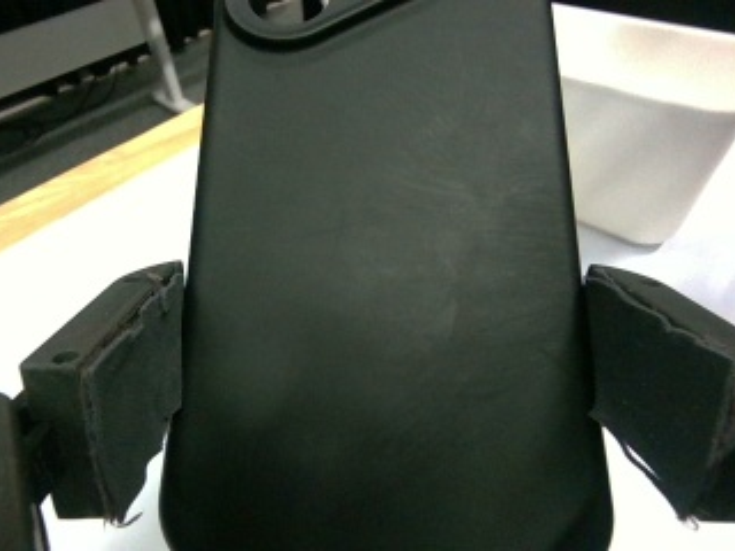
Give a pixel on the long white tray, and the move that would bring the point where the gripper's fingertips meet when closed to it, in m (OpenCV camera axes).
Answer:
[676,127], offset (0.149, -0.080, 0.142)

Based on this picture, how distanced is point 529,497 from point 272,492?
0.134 feet

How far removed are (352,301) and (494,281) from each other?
2.5cm

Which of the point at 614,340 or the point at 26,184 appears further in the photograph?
the point at 26,184

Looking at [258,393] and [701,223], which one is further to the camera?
[701,223]

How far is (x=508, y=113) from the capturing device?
9.6 cm

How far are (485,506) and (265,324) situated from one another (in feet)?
0.15

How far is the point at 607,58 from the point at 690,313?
1.071 feet

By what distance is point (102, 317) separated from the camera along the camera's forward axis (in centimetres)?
7.2

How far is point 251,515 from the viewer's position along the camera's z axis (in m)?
0.07

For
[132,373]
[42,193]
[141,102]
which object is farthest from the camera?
[141,102]

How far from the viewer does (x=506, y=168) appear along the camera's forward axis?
9.3cm

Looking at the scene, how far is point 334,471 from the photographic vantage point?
0.256ft

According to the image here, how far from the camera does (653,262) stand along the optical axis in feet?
1.01

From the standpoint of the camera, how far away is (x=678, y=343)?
69 mm

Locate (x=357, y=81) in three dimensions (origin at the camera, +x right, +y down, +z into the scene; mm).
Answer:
(-2, -37, 95)

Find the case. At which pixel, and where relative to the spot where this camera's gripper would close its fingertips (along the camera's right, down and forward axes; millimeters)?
(389, 265), offset (1, -8, -26)

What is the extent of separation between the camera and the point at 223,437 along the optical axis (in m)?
0.08

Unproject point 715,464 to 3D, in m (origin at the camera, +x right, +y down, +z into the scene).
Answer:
(0.043, 0.024, 0.065)
